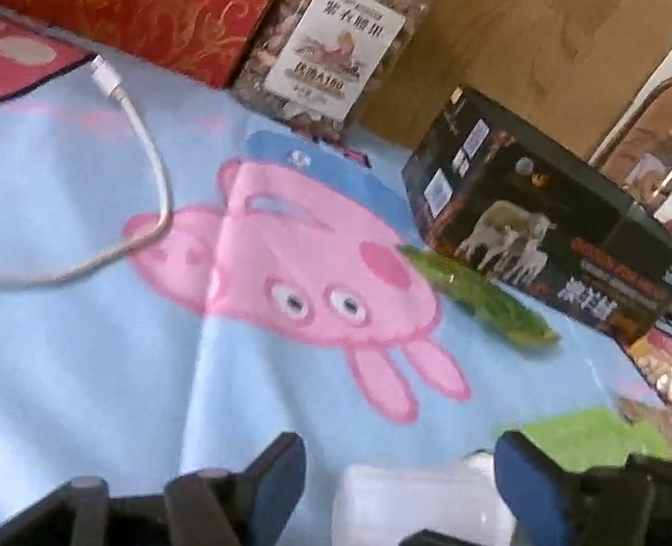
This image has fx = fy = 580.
<question>camera to the green packet near (484, 305) distance pls
Tell me briefly.</question>
<answer>About 313 millimetres from the camera.</answer>
<question>What's the distance from my viewpoint to the point at (69, 67)? Tell me briefly.</question>
<answer>I'd estimate 289 millimetres.</answer>
<question>What's the depth to the cartoon-pig blanket near (99, 336)? Tell me briefly.</question>
<answer>Approximately 169 millimetres.</answer>
<question>What's the extra depth of the point at (186, 37) beyond the point at (121, 330)? Tell me briefly.</question>
<answer>By about 179 millimetres.</answer>
<question>Depth to the black box near (543, 243), please. Tell me briefly.</question>
<answer>340 millimetres.</answer>
